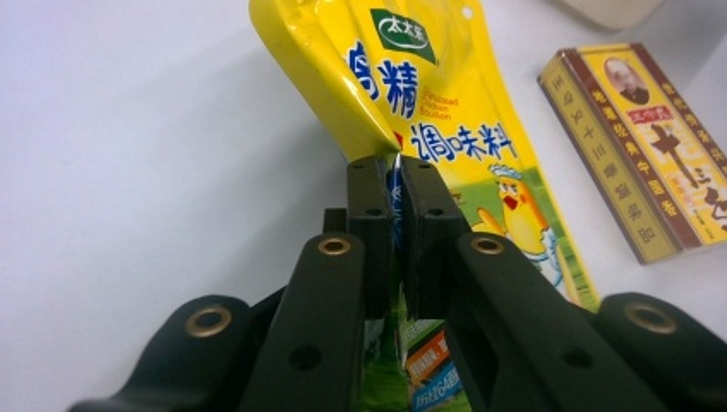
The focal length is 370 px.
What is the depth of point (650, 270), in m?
0.179
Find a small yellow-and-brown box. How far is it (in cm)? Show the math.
Position in the image: (643, 146)
Edge pixels: (591, 47), (702, 244)
Apparent span = √((702 - 591)² + (244 - 47)²) = 226 px
True span ≈ 11.7 cm
Distance from the camera = focal length · true span / apparent span = 370 · 11.7 / 226 = 19.2 cm
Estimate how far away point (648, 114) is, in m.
0.193
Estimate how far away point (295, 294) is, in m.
0.063
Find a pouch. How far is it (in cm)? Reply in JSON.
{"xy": [446, 121], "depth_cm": 16.1}
